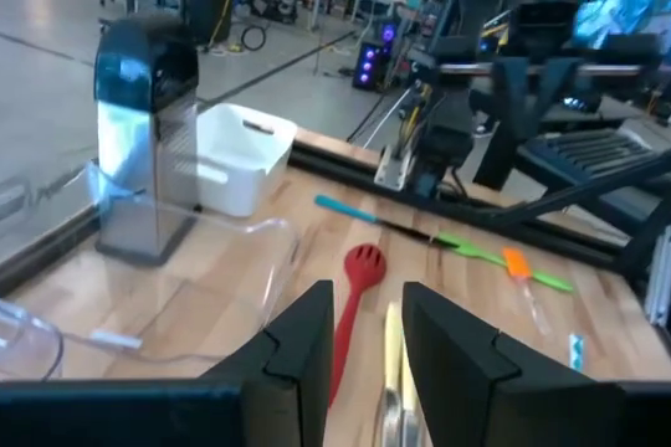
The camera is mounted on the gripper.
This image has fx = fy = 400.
To line the gripper up with the handle at x=394, y=340, it needs to move 5.4 cm to the right.
The forward offset of the handle at x=394, y=340 from the gripper's fingertips along the approach axis is 26.0 cm.
The distance separating the red spoon at x=363, y=262 from the fingertips is 40.6 cm.
On the wrist cam picture, the handle at x=394, y=340 is away from where the fingers aim, vertically, by 20.1 cm down.
